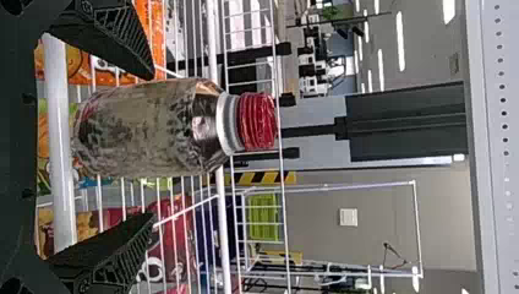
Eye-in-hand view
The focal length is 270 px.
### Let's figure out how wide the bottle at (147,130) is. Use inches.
2.5 in.

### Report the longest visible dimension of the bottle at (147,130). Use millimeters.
131 mm.

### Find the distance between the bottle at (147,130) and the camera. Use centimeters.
15.6 cm.

